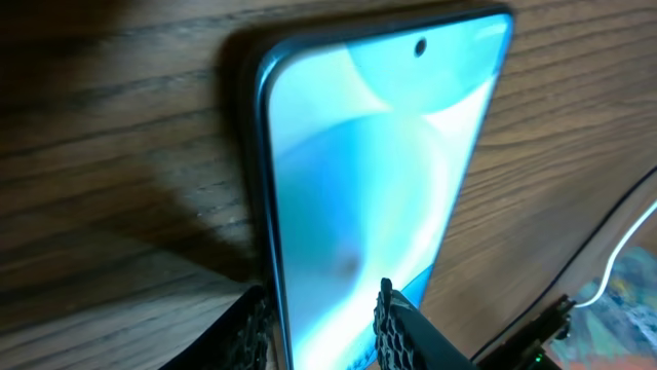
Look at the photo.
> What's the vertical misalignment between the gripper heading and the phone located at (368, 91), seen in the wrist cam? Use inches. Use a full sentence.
The up/down move of the end effector in its own frame that lines it up with the phone located at (368, 91) is 2.3 inches up.
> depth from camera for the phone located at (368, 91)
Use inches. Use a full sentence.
The phone located at (368, 91) is at a depth of 2.8 inches.
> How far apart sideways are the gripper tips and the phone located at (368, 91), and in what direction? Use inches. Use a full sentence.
The left-right offset of the phone located at (368, 91) with respect to the end effector is 0.4 inches right.
